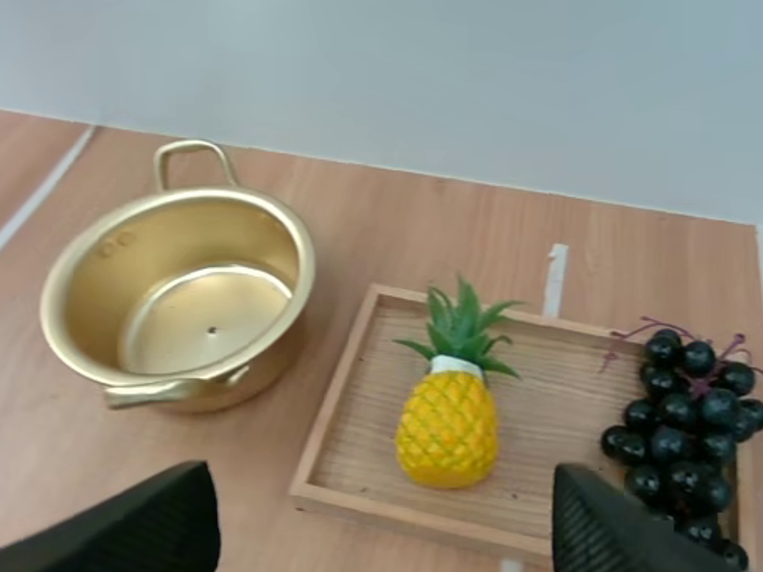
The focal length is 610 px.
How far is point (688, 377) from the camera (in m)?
0.371
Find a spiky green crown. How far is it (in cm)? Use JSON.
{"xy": [457, 328], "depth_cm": 37.8}
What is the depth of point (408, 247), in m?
0.500
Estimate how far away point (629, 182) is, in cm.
50.1
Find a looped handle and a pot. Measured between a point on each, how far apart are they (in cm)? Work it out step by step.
Looped handle: at (179, 147), depth ≈ 56.9 cm
Pot: at (175, 297), depth ≈ 43.6 cm
Gap across the image ≈ 15.9 cm
Depth gap = 56.9 − 43.6 = 13.3 cm
Total distance = √(gap across the image² + depth gap²) = √(15.9² + 13.3²) = 20.7 cm
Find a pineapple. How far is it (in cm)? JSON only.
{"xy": [446, 433], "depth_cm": 33.3}
